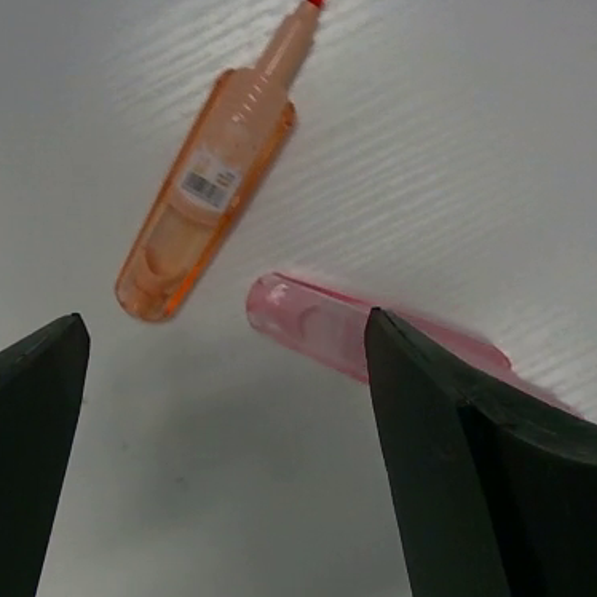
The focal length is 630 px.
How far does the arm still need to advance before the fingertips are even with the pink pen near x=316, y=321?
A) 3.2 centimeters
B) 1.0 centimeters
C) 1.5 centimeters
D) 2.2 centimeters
A
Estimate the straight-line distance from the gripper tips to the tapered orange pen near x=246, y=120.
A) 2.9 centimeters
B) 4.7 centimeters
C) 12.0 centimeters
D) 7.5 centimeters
D
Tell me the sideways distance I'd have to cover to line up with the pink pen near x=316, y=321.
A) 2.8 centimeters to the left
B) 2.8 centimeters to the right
B
